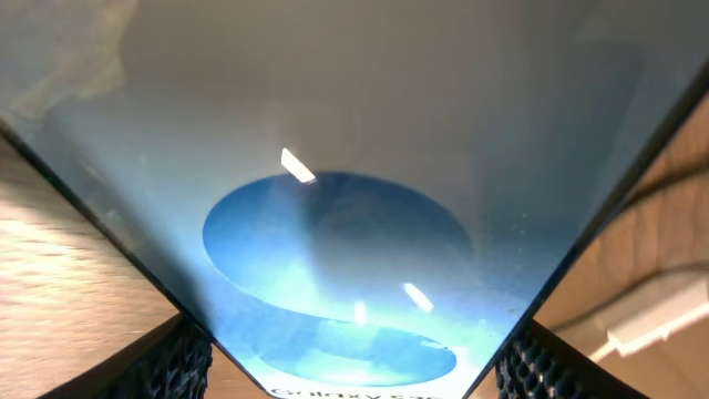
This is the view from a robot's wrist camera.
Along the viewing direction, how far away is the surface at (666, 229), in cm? Roughly 19.8 cm
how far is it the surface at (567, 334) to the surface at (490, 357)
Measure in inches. Roughly 12.5 in
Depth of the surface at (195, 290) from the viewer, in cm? Roughly 8.3 cm
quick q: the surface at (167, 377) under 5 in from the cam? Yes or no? Yes
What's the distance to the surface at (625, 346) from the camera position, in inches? Roughly 16.6 in
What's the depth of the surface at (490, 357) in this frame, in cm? Roughly 9.4 cm
